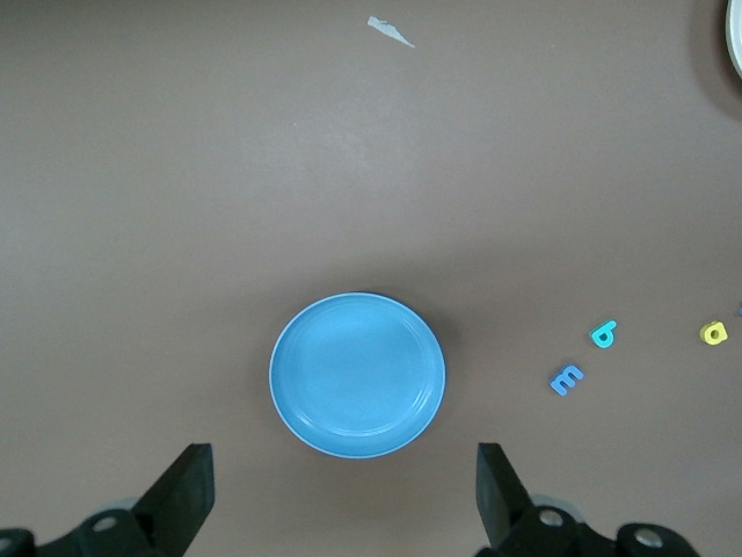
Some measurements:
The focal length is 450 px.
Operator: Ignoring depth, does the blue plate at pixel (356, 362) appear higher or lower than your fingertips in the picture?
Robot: Higher
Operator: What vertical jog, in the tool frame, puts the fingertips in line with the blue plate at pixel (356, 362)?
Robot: Down: 6.1 cm
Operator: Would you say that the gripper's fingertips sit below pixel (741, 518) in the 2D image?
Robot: Nope
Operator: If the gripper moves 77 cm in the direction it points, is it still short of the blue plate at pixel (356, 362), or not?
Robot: Nope
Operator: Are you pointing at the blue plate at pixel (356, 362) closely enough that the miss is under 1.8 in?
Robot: Nope
